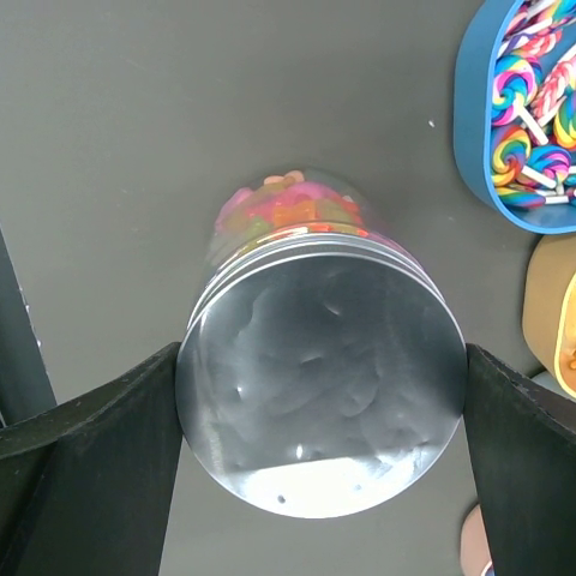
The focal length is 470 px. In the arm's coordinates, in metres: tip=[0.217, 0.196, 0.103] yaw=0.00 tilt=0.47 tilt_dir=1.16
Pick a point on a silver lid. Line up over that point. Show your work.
Silver lid: pixel (323, 389)
Going straight down, the gripper lands at: (328, 355)
Error right in the picture ≈ -0.006 m
Error up in the picture ≈ 0.004 m
Picture right, in the arm's axes = (cos(yaw), sin(yaw)) = (cos(0.00), sin(0.00)) = (1.000, 0.000)
Picture up, in the arm's axes = (-sin(yaw), cos(yaw)) = (0.000, 1.000)
Move = error right × picture right + error up × picture up = -0.006 × (1.000, 0.000) + 0.004 × (0.000, 1.000) = (-0.006, 0.004) m
New position = tip + move = (0.217, 0.196) + (-0.006, 0.004) = (0.211, 0.200) m
Distance to move = √((-0.006)² + 0.004²) = 0.007 m
Lined up before the move (within 0.02 m)? 0.007 < 0.02, so yes
